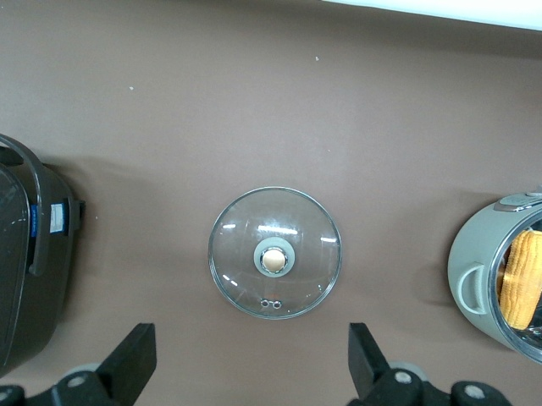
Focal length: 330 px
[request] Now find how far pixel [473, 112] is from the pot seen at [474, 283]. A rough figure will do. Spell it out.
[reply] Two hundred ninety-seven millimetres
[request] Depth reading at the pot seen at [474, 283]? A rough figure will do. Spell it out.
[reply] Four hundred ninety-one millimetres
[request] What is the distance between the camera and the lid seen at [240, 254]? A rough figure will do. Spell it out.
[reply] Five hundred ninety-five millimetres
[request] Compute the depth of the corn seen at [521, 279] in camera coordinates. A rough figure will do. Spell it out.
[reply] Five hundred eight millimetres
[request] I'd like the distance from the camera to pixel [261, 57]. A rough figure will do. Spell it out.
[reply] Five hundred seventy-five millimetres
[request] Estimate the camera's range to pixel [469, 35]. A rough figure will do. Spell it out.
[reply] Five hundred sixty-three millimetres
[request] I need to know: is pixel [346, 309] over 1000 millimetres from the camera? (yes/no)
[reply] No
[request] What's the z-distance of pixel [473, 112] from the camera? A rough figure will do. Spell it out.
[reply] Five hundred seventy millimetres
